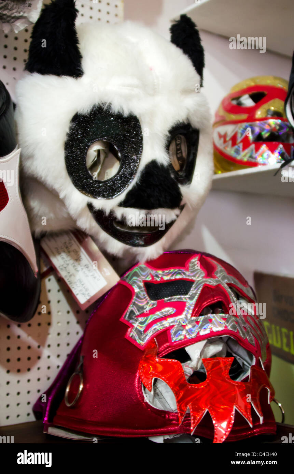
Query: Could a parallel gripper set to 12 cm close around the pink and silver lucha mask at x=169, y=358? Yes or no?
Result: No.
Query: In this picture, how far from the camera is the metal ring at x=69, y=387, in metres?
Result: That's 0.596 m.
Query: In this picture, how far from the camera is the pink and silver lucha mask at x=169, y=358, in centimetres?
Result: It's 54.4 cm away.
